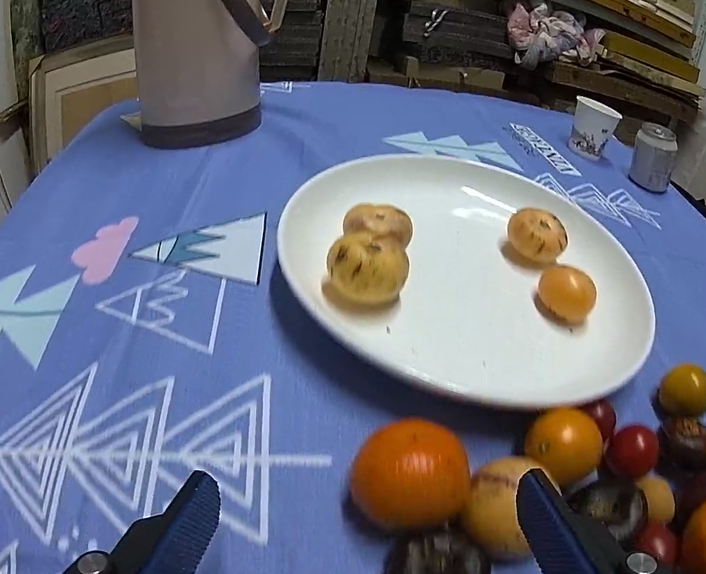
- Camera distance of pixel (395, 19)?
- approximately 137.7 centimetres
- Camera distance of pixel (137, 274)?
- approximately 28.0 centimetres
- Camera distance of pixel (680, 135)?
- approximately 140.3 centimetres
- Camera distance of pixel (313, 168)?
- approximately 41.6 centimetres
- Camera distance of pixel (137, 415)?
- approximately 19.3 centimetres
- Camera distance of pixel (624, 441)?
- approximately 17.2 centimetres
